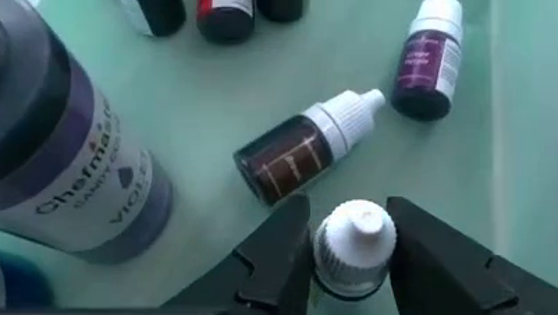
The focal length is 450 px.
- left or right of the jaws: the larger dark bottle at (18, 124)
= left
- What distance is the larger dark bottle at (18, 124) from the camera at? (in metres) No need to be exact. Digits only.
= 0.07
